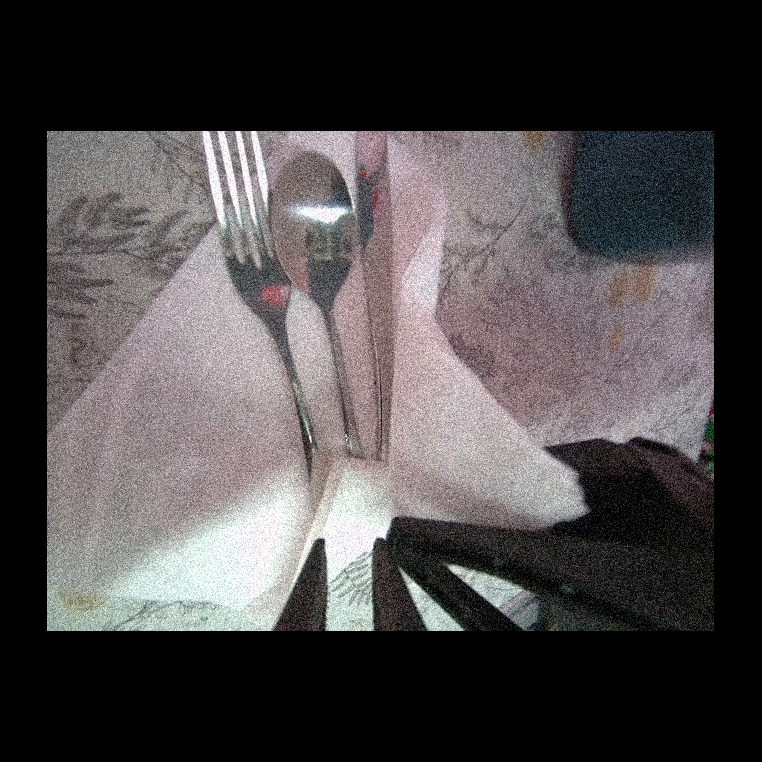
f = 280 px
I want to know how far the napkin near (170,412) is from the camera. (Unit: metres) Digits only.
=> 0.098
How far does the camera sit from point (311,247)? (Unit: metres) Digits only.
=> 0.118
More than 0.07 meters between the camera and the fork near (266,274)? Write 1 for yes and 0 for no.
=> 1
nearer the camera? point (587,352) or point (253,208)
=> point (253,208)
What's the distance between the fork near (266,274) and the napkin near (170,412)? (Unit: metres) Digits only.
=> 0.062
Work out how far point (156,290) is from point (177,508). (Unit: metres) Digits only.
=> 0.079
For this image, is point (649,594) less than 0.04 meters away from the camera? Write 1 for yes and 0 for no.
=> 0
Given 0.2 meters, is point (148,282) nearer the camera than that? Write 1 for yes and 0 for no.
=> 1
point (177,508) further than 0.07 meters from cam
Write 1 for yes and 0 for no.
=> 1
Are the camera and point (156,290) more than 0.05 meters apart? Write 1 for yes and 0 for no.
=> 1
